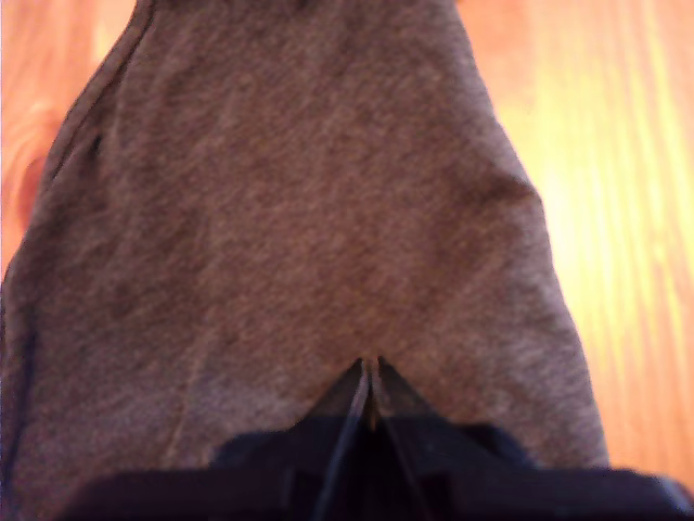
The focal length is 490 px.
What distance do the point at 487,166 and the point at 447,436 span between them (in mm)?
74

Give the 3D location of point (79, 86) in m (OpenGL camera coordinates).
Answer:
(-0.084, 0.056, -0.149)

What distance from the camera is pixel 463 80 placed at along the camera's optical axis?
0.136m

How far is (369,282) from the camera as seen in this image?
131 mm

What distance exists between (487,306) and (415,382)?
27 mm

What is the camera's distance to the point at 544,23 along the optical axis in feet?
0.481

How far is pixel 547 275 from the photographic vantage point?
0.419 feet

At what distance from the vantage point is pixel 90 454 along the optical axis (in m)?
0.131

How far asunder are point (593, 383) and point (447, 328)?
0.140ft

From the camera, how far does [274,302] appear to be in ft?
0.435

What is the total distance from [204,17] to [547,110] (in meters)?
0.106

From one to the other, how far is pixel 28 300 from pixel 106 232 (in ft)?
0.091

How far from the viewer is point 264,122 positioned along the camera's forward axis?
142 millimetres

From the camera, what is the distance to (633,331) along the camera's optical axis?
13.3cm

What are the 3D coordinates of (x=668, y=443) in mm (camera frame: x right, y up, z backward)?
(80, -45, -127)

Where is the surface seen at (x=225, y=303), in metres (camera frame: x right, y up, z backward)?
(-0.037, -0.009, -0.135)

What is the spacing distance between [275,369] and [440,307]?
0.046m

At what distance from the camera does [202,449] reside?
12.7 centimetres
